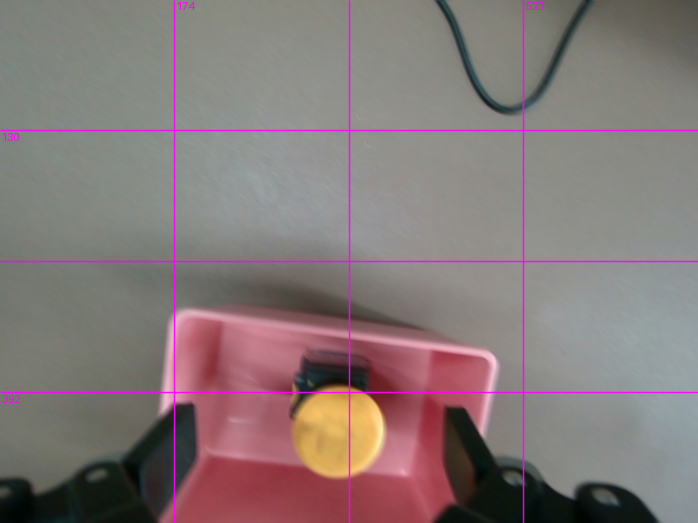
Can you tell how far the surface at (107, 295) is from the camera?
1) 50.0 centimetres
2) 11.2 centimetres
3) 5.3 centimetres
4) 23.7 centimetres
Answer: 4
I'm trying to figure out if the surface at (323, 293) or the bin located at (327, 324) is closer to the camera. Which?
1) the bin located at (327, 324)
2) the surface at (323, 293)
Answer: 1
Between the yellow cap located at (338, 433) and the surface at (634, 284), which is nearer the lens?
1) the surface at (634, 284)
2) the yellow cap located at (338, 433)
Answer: 2
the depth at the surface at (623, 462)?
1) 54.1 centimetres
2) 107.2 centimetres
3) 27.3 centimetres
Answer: 3
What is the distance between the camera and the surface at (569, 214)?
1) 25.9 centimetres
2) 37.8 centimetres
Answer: 1
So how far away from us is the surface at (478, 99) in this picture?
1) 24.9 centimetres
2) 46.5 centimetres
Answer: 1
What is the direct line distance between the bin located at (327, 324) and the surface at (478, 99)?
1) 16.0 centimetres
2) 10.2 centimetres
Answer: 1
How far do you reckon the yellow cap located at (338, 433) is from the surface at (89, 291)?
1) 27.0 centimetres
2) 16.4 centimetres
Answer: 2
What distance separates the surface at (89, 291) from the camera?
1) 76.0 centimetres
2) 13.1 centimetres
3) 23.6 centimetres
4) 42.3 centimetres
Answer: 3
